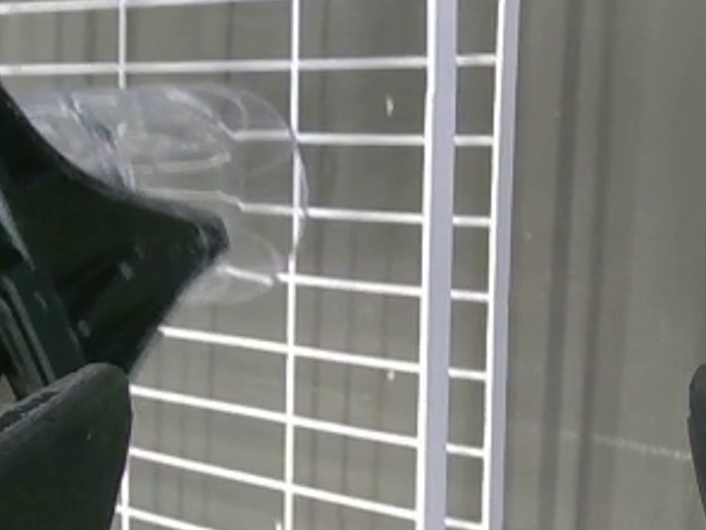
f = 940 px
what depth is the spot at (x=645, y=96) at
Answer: 32.0 centimetres
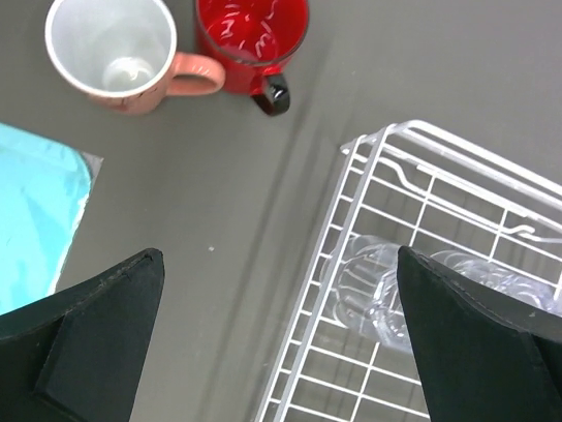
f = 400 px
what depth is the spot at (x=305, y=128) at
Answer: 39.4 centimetres
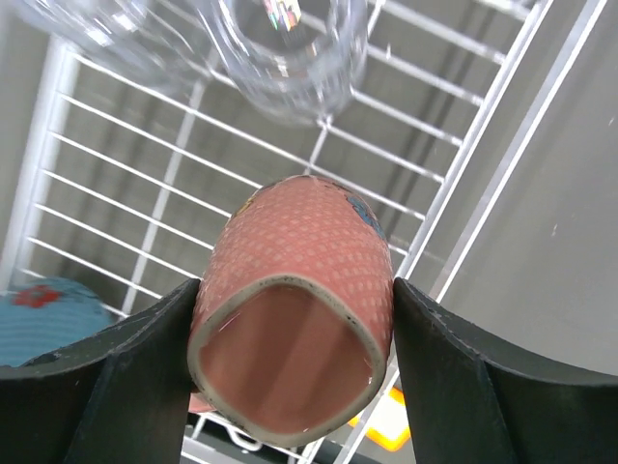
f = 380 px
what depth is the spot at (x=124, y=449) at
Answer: 7.8 centimetres
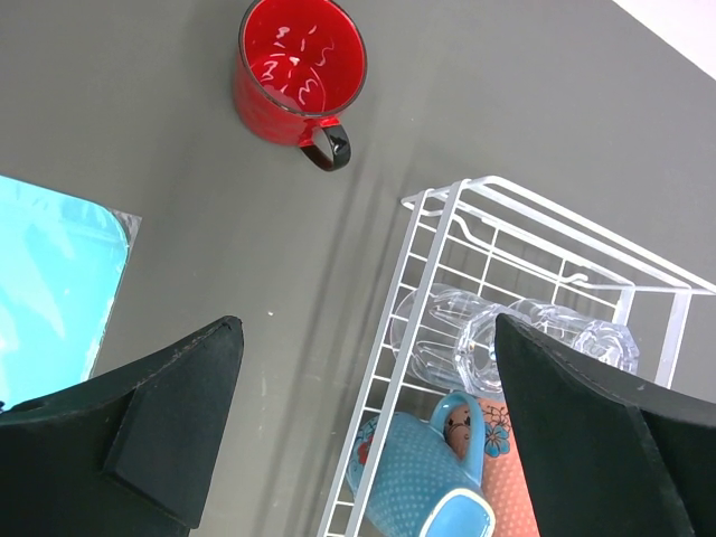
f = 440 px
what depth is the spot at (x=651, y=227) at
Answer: 53.7 centimetres
